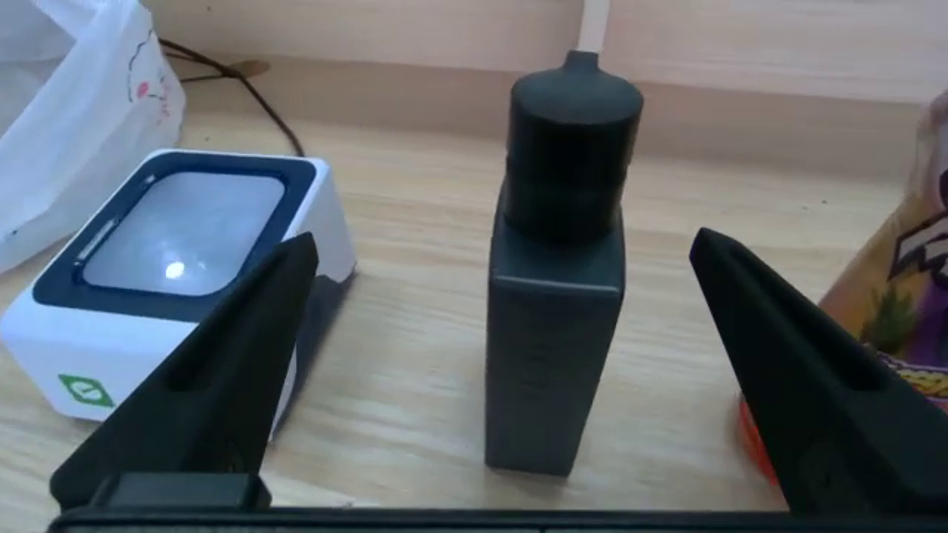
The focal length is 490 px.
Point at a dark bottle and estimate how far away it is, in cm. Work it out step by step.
Location: (560, 296)
Edge pixels: (491, 255), (624, 269)
Size in pixels = √((624 − 491)² + (269 − 255)²) = 134 px
Actual size ≈ 3.4 cm
Distance = focal length × actual size ÷ size in pixels = 490 × 3.4 ÷ 134 = 12.4 cm
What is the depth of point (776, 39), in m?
0.392
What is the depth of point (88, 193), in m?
0.296
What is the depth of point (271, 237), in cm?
20.2
